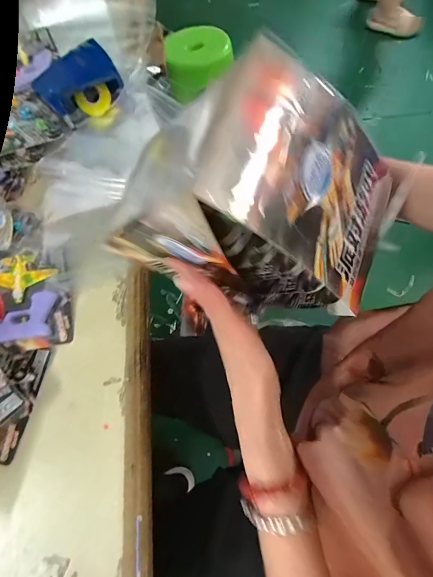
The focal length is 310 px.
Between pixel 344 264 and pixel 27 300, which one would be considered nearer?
pixel 344 264

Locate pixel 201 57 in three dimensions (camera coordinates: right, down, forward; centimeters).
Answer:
(-6.3, -98.3, 132.5)

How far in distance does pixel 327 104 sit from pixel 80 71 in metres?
0.482

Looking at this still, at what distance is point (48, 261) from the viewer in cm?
44.1

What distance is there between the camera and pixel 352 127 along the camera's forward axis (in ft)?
0.873

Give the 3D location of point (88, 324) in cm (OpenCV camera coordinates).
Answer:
(-17.6, 5.0, 42.9)

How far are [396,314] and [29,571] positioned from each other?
1.572 feet

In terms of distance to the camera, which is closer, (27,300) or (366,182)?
(366,182)

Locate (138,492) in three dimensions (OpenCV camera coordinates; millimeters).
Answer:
(-87, 227, 348)

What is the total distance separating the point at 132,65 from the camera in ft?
1.922

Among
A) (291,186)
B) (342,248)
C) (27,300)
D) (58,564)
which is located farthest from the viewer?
(27,300)

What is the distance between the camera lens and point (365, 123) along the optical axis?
1.347 metres

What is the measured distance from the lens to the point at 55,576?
1.103ft

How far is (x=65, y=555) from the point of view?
344 millimetres

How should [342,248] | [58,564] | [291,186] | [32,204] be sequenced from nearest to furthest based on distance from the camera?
[291,186] < [342,248] < [58,564] < [32,204]

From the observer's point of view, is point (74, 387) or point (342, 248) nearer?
point (342, 248)

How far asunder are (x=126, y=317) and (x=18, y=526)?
0.857ft

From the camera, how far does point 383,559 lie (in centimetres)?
16.3

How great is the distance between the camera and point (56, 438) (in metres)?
0.379

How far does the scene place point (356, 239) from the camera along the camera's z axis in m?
0.278

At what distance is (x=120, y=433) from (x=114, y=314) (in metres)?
0.152

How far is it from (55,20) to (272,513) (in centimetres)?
84.2

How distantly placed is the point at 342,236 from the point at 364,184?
6.2cm
